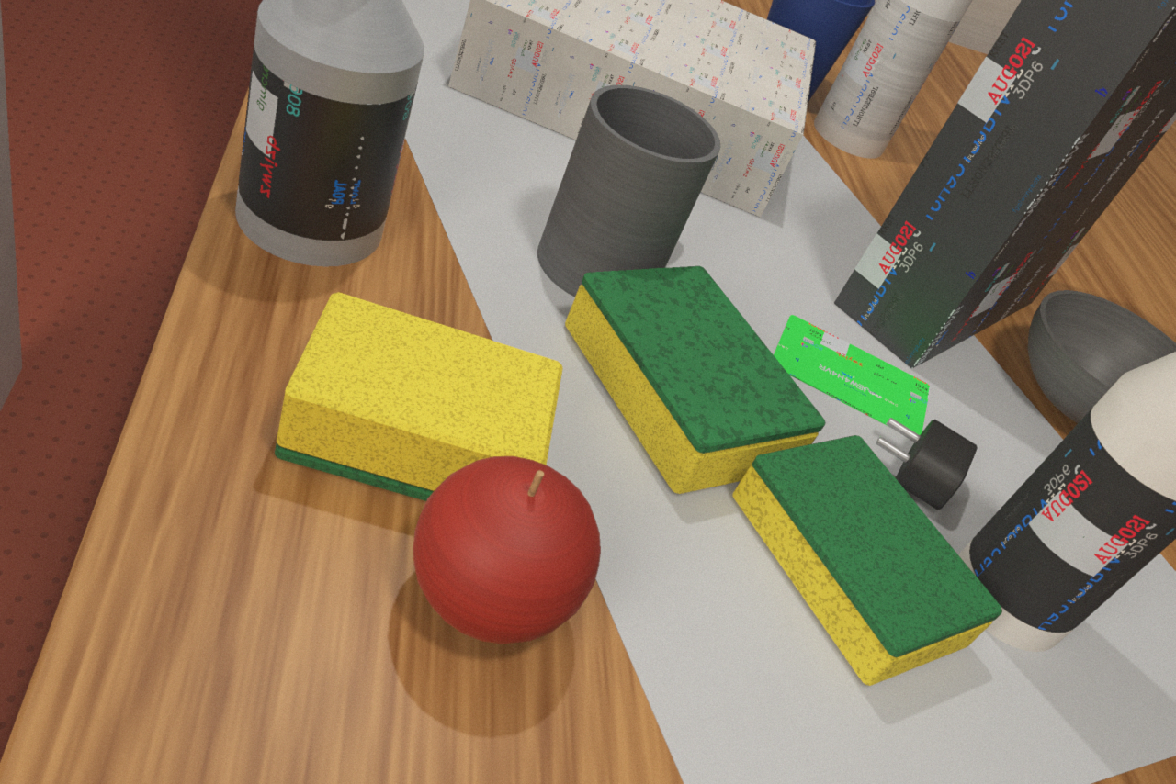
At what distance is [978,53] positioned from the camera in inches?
40.77

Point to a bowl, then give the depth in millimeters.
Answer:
(1091, 344), 624 millimeters

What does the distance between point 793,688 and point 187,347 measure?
0.272 metres

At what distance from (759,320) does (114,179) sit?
1339mm

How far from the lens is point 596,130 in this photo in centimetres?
47.0

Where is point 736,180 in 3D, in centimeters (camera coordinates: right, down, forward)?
(9.1, -13.0, 62.7)

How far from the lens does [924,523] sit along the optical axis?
1.424ft

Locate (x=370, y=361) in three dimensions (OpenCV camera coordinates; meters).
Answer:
(-0.082, -0.012, 0.384)

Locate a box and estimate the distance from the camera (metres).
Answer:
(657, 52), 0.616 metres

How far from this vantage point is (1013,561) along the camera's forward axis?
42.2 centimetres

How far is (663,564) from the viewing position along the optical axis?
1.338 feet

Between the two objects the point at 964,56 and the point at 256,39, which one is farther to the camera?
the point at 964,56

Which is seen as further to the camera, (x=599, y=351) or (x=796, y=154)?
(x=796, y=154)

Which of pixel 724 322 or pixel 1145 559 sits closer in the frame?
pixel 1145 559

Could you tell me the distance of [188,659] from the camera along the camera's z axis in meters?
0.317

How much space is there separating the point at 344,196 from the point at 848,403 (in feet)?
0.882

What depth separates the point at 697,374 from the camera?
0.448 meters

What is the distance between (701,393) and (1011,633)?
16.6cm

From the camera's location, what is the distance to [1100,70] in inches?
18.05
